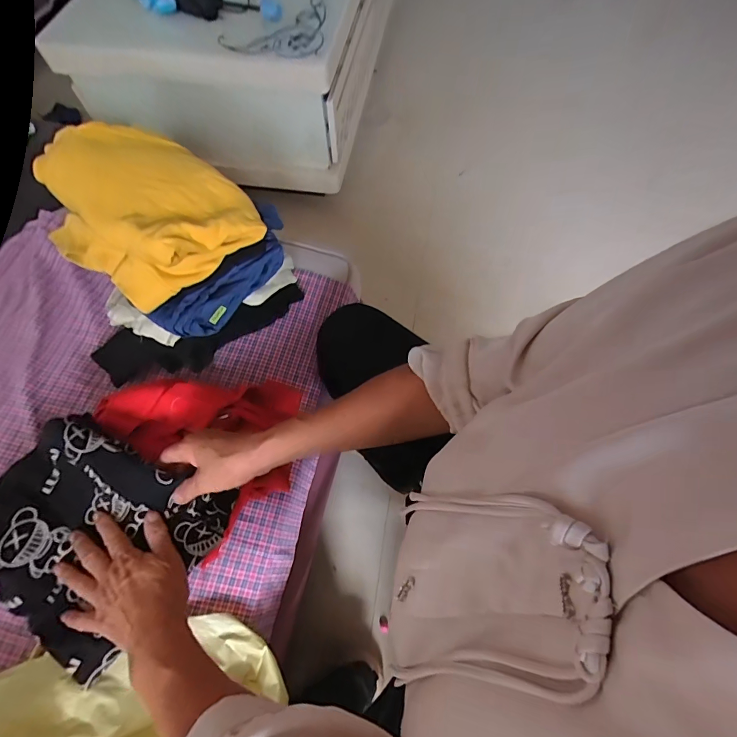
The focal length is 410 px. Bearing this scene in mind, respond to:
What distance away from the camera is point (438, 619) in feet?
0.799

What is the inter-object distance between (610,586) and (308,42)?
124.9 centimetres

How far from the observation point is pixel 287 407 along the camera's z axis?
0.569 meters

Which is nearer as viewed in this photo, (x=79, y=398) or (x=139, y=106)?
(x=79, y=398)

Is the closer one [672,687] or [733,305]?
[672,687]

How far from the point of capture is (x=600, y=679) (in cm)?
15.1

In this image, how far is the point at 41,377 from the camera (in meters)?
0.568

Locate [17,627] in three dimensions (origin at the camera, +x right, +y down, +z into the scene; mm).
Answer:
(-380, 280, 441)

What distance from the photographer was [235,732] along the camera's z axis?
0.259 metres

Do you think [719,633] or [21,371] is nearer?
[719,633]

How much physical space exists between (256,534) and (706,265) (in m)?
0.502

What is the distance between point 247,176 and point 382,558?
1.108 m

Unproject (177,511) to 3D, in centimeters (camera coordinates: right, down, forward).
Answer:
(-20.8, 15.6, 44.4)

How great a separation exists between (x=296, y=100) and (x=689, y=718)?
1263 mm

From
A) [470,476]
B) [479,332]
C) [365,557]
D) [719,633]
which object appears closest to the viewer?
[719,633]

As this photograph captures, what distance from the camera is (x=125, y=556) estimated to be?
0.410 m

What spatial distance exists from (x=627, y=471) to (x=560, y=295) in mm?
1222

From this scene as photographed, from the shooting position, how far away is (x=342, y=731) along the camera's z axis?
0.923 ft

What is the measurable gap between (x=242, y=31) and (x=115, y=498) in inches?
47.44

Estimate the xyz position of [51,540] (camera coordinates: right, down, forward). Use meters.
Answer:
(-0.335, 0.181, 0.430)

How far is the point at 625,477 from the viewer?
0.554ft

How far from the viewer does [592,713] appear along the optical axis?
0.149m

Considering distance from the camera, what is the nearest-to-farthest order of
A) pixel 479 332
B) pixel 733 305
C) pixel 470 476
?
pixel 733 305, pixel 470 476, pixel 479 332
